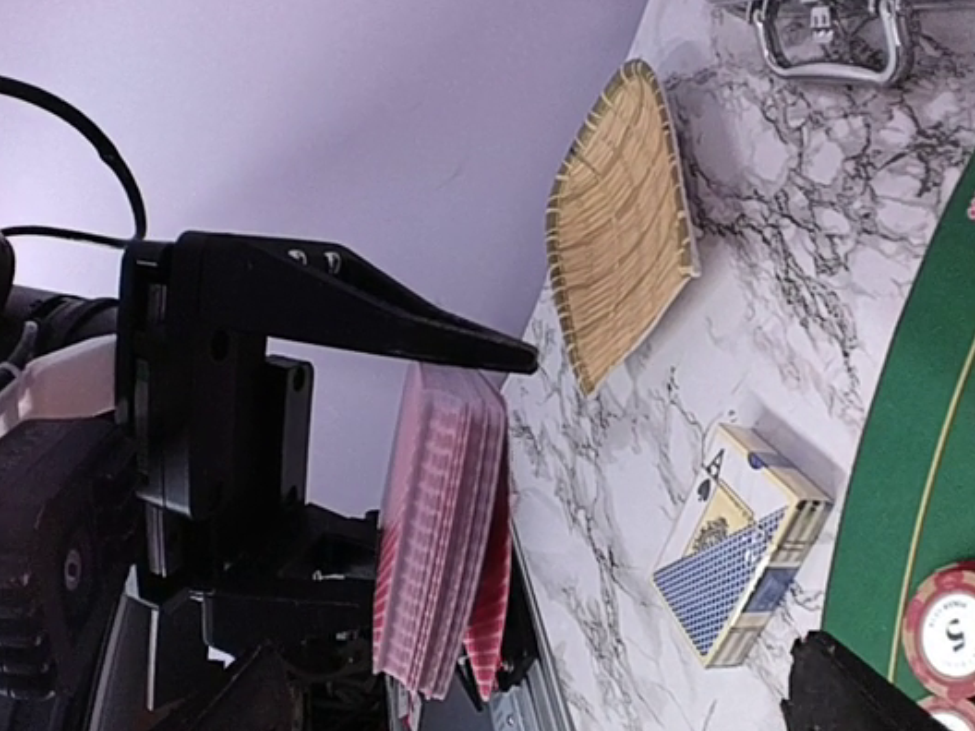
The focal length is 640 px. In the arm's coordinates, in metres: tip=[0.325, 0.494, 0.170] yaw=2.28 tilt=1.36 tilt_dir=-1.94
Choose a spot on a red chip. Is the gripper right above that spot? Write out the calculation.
Red chip: at (962, 619)
Spot straight below the gripper: (541, 683)
Gap right in the image ~ -0.004 m
Gap up in the image ~ 0.007 m
Image right, in the arm's axes = (cos(yaw), sin(yaw)) = (cos(2.28), sin(2.28)) = (-0.651, 0.759)
Image up, in the arm's axes = (-sin(yaw), cos(yaw)) = (-0.759, -0.651)
Move = gap right * image right + gap up * image up = -0.004 * (-0.651, 0.759) + 0.007 * (-0.759, -0.651) = (-0.003, -0.008) m
New position = tip + move = (0.325, 0.494) + (-0.003, -0.008) = (0.322, 0.486) m
Length of the move = sqrt((-0.003)**2 + (-0.008)**2) = 0.009 m
Lined up (within 0.02 m)? 0.009 < 0.02, so yes
